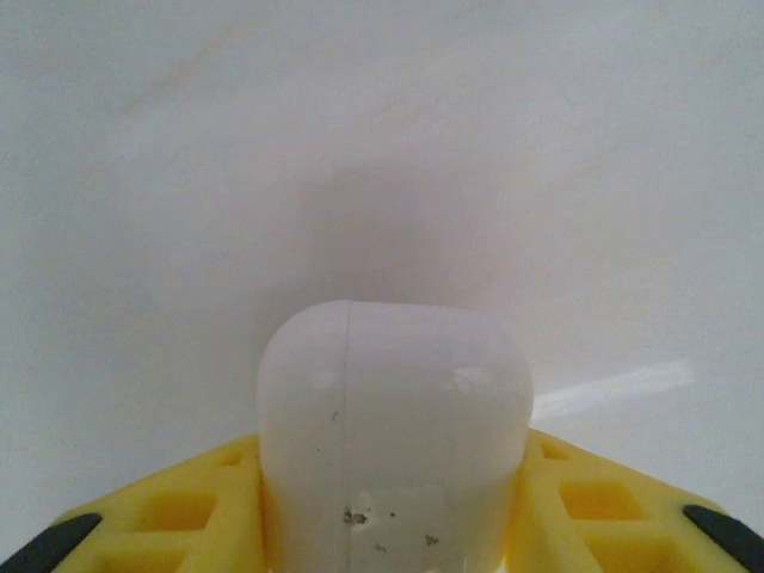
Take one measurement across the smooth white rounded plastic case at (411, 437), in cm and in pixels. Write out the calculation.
Actual span ≈ 4.0 cm
Opposite edges: (260, 437), (525, 437)
Span in pixels = 525 - 260 = 265 px
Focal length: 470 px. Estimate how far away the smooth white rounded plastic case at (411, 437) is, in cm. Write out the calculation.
Depth = focal length · actual span / span in pixels = 470 · 4.0 / 265 = 7.1 cm
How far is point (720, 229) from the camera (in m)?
0.12
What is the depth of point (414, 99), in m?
0.11
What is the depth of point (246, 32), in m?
0.11
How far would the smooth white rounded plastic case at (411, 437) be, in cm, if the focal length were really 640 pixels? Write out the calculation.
Depth = focal length · actual span / span in pixels = 640 · 4.0 / 265 = 9.7 cm
